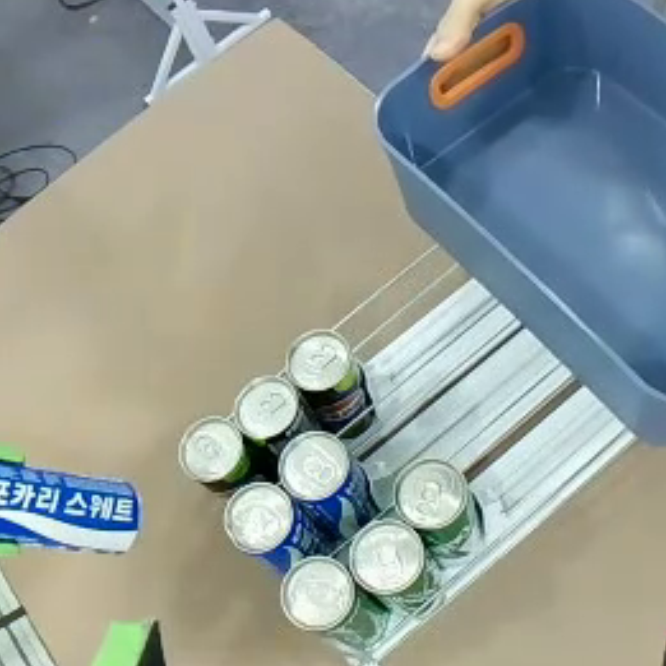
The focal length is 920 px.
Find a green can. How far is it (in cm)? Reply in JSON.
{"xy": [322, 600], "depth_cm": 61.1}
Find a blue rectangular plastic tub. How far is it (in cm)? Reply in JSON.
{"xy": [598, 167], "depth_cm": 62.0}
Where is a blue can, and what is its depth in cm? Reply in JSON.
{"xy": [21, 503], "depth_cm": 53.7}
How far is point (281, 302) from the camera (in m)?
0.87
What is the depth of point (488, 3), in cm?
59.3
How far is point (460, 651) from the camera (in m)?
0.72
